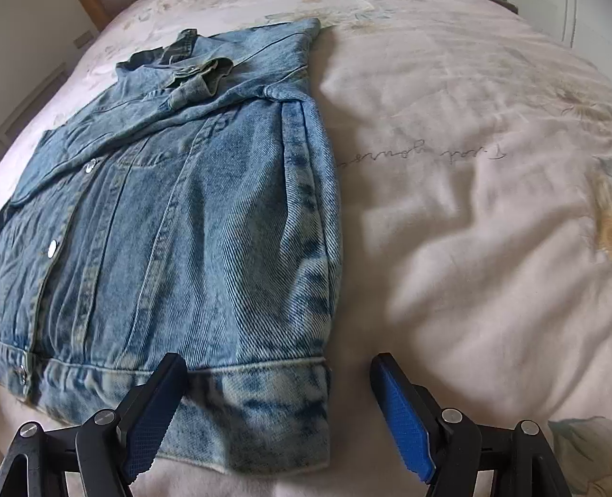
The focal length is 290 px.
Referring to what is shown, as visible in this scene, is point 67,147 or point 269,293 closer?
point 269,293

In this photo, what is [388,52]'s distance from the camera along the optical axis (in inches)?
9.38

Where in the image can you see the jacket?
(173, 219)

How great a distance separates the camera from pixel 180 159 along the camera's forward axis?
0.195 metres

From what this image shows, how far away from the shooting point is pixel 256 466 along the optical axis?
0.248ft

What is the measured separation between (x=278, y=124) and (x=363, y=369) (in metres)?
0.155

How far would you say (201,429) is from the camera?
0.088 metres

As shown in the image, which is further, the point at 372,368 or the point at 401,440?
the point at 372,368

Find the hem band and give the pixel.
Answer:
[258, 409]

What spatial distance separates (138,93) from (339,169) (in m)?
0.312

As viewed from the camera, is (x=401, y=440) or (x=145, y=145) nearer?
(x=401, y=440)

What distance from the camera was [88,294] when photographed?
0.151 m

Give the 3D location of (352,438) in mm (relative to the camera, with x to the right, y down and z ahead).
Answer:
(20, 73, 95)

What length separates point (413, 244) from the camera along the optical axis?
0.134 meters

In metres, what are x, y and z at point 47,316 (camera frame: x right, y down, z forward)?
(-0.188, 0.045, 0.146)

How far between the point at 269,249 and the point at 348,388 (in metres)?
0.066

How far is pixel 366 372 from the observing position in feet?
0.356

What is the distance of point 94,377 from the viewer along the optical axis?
115mm

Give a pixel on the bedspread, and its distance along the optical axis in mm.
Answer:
[476, 262], 123 mm

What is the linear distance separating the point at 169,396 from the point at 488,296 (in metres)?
0.139
